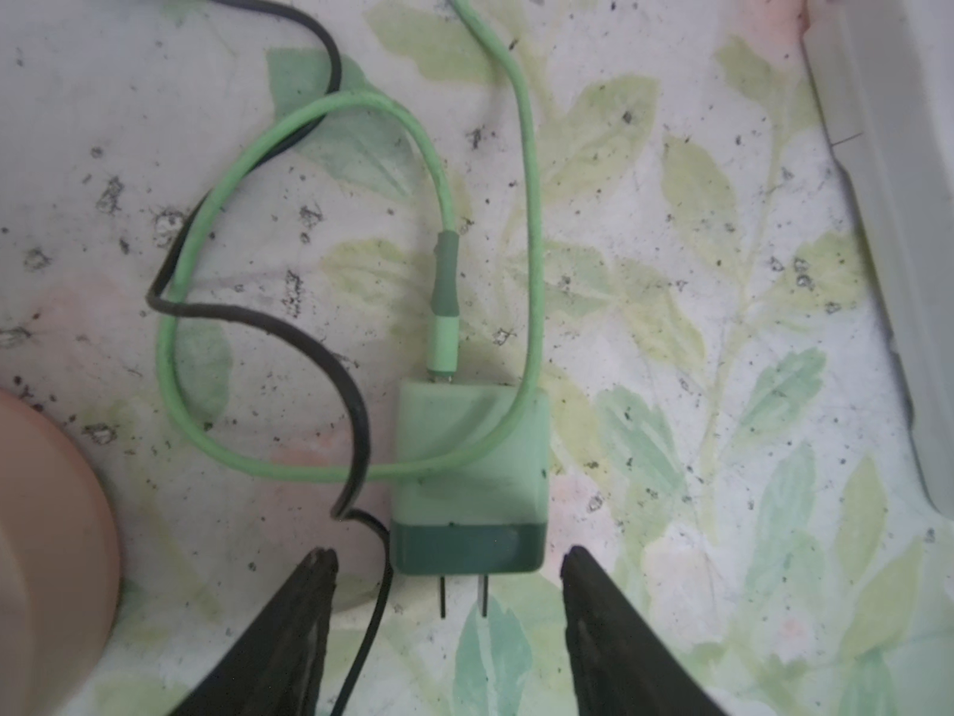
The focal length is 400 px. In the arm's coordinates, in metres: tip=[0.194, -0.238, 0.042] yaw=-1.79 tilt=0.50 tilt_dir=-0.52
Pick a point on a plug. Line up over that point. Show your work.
Plug: at (470, 515)
Going straight down, the gripper lands at: (440, 557)
Offset right in the picture ≈ 0.007 m
Offset up in the picture ≈ 0.010 m
Picture right, in the arm's axes = (cos(yaw), sin(yaw)) = (cos(-1.79), sin(-1.79)) = (-0.217, -0.976)
Picture up, in the arm's axes = (-sin(yaw), cos(yaw)) = (0.976, -0.217)
Move = offset right × picture right + offset up × picture up = 0.007 × (-0.217, -0.976) + 0.010 × (0.976, -0.217) = (0.008, -0.009) m
New position = tip + move = (0.194, -0.238) + (0.008, -0.009) = (0.202, -0.247) m
Length of the move = √(0.008² + (-0.009)²) = 0.012 m
Lined up already (within 0.02 m)? 0.012 < 0.02, so yes
